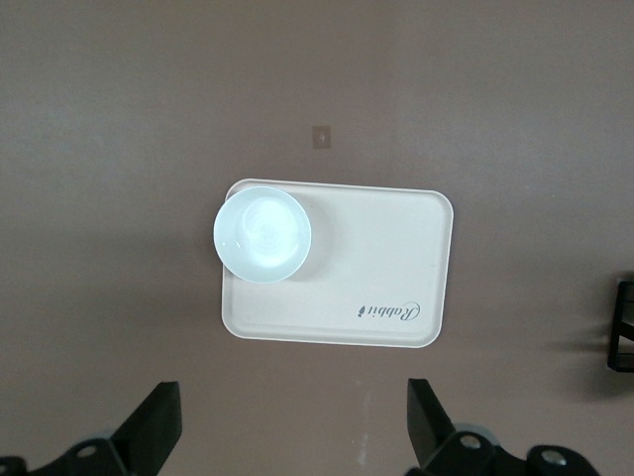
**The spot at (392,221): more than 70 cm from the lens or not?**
No.

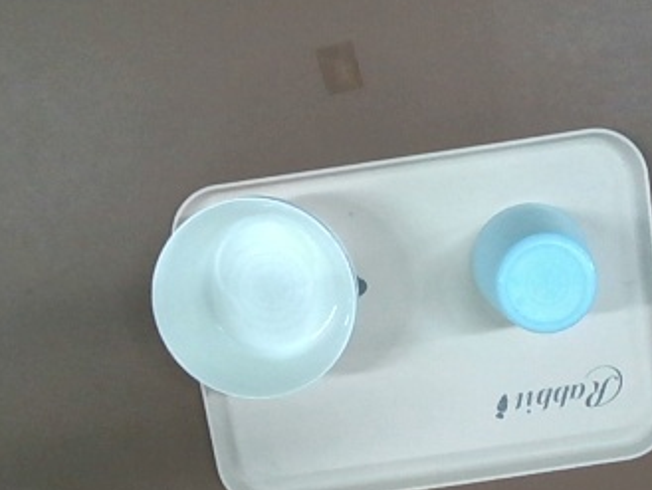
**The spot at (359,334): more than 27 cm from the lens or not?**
Yes.

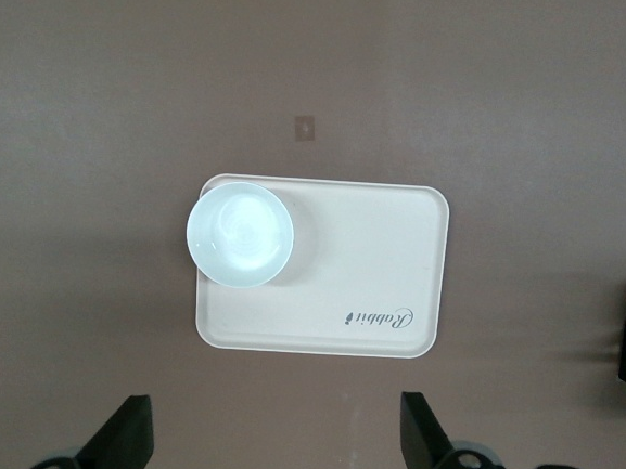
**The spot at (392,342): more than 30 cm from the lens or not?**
Yes.

